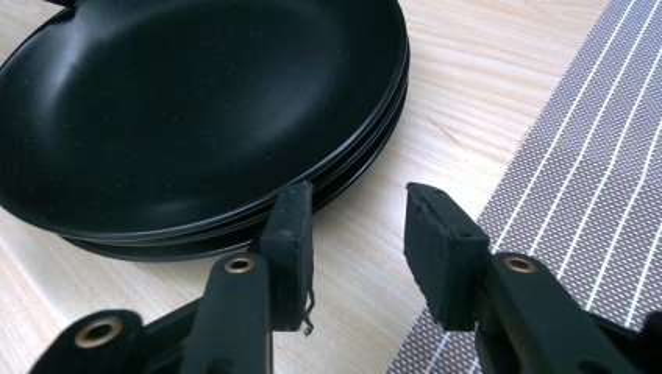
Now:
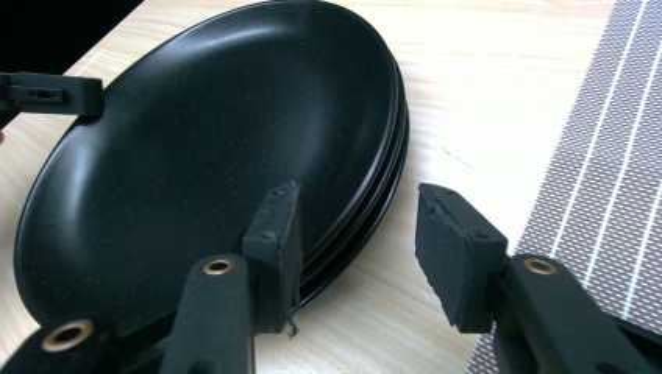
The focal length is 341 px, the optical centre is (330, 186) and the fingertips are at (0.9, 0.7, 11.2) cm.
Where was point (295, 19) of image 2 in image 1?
out of view
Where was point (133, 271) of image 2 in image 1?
[110, 177]
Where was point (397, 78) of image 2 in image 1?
[406, 48]
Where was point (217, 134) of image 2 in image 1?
[212, 65]
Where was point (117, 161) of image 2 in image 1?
[101, 70]
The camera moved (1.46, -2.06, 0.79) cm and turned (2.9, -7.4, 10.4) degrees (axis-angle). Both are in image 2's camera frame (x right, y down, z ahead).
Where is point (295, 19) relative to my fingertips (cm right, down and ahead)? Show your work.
Match in image 1: out of view, so can't triangulate
Depth by eye ≈ 21.7 cm
Right of the camera ≈ -2.2 cm
Down from the camera ≈ -10.8 cm
Offset = (right, down, depth) - fingertips = (-2.2, -10.8, 21.7) - (0.9, 0.7, 11.2) = (-3.1, -11.5, 10.5) cm
Between the fingers? no
